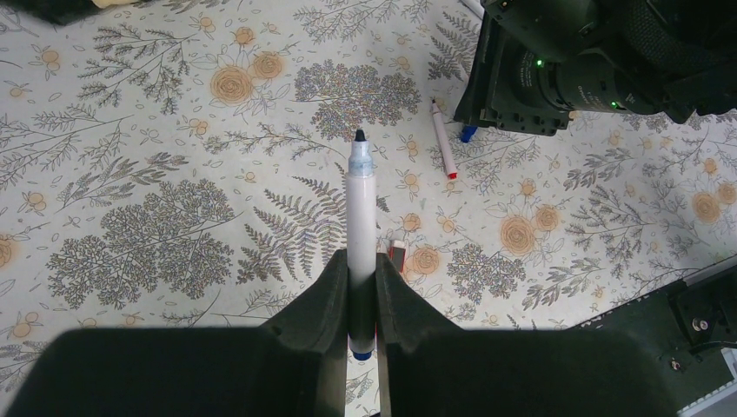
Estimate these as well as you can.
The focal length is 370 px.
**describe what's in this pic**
A dark gripper holds a white marker over a floral-patterned surface, with a red-ended pen lying nearby and other black robot hardware at the upper right.

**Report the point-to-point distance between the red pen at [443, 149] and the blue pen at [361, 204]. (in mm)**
That's roughly 294 mm.

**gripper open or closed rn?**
Closed on a marker

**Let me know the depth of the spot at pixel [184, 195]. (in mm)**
Estimated at 334 mm.

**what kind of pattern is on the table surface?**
It has a botanical print of grey leaves and sprigs with tan-orange flowers on a pale background.

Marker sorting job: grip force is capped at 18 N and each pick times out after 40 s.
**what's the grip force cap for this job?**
The grip force is capped at 18 N.

